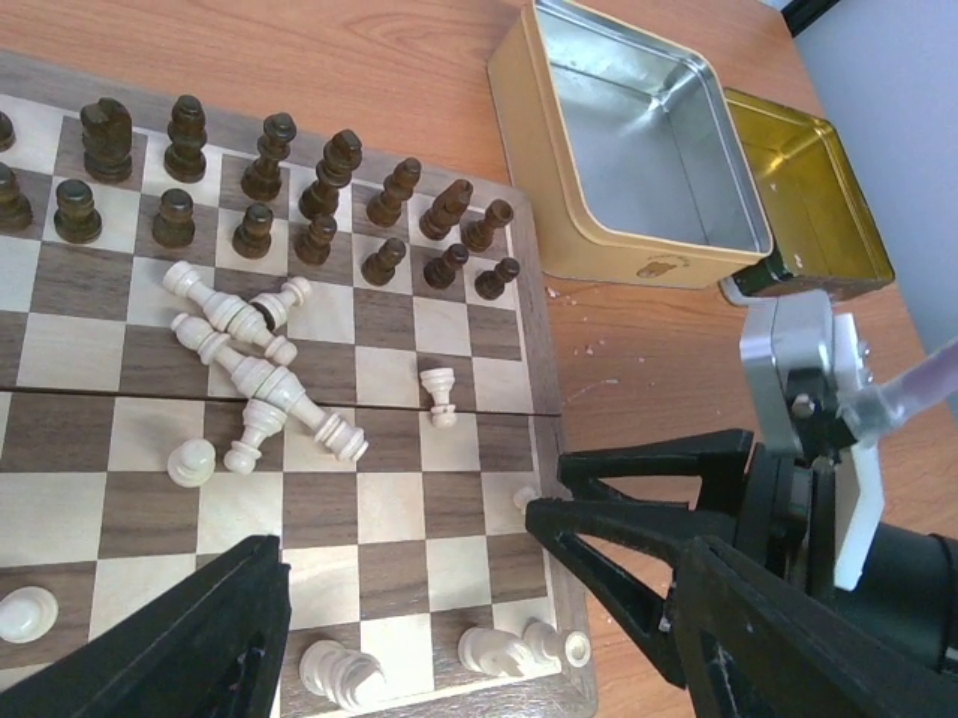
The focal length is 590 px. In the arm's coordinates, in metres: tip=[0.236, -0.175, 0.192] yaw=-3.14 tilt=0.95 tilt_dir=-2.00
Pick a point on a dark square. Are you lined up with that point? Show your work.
Dark square: pixel (57, 433)
Going straight down, the gripper lands at: (275, 593)
Offset right in the image ~ -0.081 m
Offset up in the image ~ 0.051 m
Image right, in the arm's axes = (cos(yaw), sin(yaw)) = (cos(-3.14), sin(-3.14)) = (-1.000, -0.002)
Image up, in the arm's axes = (-sin(yaw), cos(yaw)) = (0.002, -1.000)
Move = offset right * image right + offset up * image up = -0.081 * (-1.000, -0.002) + 0.051 * (0.002, -1.000) = (0.081, -0.051) m
Target = tip + move = (0.236, -0.175) + (0.081, -0.051) = (0.317, -0.226) m
Distance to move = sqrt(0.081**2 + (-0.051)**2) = 0.096 m
Lined up (within 0.02 m)? 0.096 >= 0.02, so no
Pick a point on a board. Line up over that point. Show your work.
Board: pixel (407, 545)
Going straight down, the gripper lands at: (275, 593)
Offset right in the image ~ 0.053 m
Offset up in the image ~ 0.021 m
Image right, in the arm's axes = (cos(yaw), sin(yaw)) = (cos(-3.14), sin(-3.14)) = (-1.000, -0.002)
Image up, in the arm's axes = (-sin(yaw), cos(yaw)) = (0.002, -1.000)
Move = offset right * image right + offset up * image up = 0.053 * (-1.000, -0.002) + 0.021 * (0.002, -1.000) = (-0.053, -0.021) m
Target = tip + move = (0.236, -0.175) + (-0.053, -0.021) = (0.183, -0.196) m
Distance to move = sqrt((-0.053)**2 + (-0.021)**2) = 0.057 m
Lined up to begin with (within 0.02 m)? 0.057 >= 0.02, so no
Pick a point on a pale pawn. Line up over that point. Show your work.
Pale pawn: pixel (228, 313)
Going straight down, the gripper lands at: (275, 593)
Offset right in the image ~ -0.035 m
Offset up in the image ~ 0.102 m
Image right, in the arm's axes = (cos(yaw), sin(yaw)) = (cos(-3.14), sin(-3.14)) = (-1.000, -0.002)
Image up, in the arm's axes = (-sin(yaw), cos(yaw)) = (0.002, -1.000)
Move = offset right * image right + offset up * image up = -0.035 * (-1.000, -0.002) + 0.102 * (0.002, -1.000) = (0.035, -0.102) m
Target = tip + move = (0.236, -0.175) + (0.035, -0.102) = (0.271, -0.277) m
Distance to move = sqrt(0.035**2 + (-0.102)**2) = 0.108 m
Lined up to begin with (within 0.02 m)? 0.108 >= 0.02, so no
